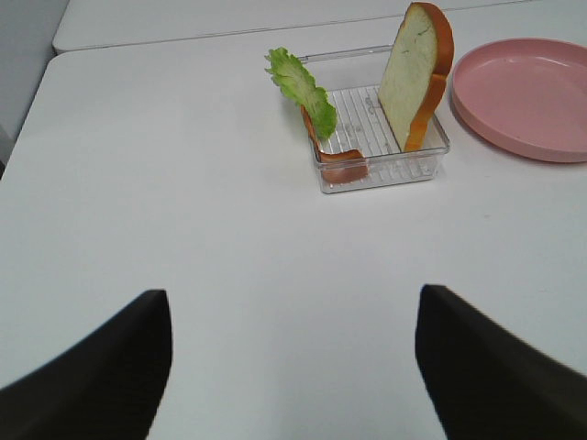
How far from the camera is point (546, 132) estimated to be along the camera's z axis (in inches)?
20.06

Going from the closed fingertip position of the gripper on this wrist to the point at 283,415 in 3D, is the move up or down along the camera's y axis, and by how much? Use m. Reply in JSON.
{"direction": "down", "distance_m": 0.126}

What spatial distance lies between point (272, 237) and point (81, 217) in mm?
199

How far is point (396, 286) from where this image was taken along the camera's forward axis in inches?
15.65

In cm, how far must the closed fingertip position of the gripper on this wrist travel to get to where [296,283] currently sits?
28.6

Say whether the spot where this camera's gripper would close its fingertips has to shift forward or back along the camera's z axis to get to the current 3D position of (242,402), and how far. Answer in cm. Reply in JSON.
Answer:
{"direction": "forward", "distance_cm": 21.9}

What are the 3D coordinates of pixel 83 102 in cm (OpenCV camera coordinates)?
(-27.0, -12.7, 59.1)

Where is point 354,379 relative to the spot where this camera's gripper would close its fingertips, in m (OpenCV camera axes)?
(0.048, 0.105, 0.227)

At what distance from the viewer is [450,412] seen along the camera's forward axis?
0.10 m

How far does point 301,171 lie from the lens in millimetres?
494

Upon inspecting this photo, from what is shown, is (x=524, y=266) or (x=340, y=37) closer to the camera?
(x=524, y=266)

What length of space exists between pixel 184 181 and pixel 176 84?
18.3 centimetres

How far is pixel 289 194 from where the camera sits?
0.47m

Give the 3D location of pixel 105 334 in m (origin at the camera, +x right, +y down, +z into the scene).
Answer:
(-0.038, 0.027, 0.092)

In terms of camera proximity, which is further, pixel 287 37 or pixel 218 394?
pixel 287 37

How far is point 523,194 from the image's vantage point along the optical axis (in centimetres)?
46.0

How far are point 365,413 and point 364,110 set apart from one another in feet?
1.15

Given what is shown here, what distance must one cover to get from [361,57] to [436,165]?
7.21 inches

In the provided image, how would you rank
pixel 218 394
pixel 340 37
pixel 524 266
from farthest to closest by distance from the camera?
1. pixel 340 37
2. pixel 524 266
3. pixel 218 394

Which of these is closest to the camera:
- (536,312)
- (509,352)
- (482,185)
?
(509,352)

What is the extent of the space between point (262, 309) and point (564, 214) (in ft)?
1.00

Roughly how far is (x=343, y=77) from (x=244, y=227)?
0.25 meters

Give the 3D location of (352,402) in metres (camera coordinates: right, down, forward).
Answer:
(0.045, 0.150, 0.336)

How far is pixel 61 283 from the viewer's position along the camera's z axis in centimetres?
41.4

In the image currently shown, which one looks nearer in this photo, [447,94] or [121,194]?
[121,194]

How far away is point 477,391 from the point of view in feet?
0.29

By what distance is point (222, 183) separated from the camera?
1.597 ft
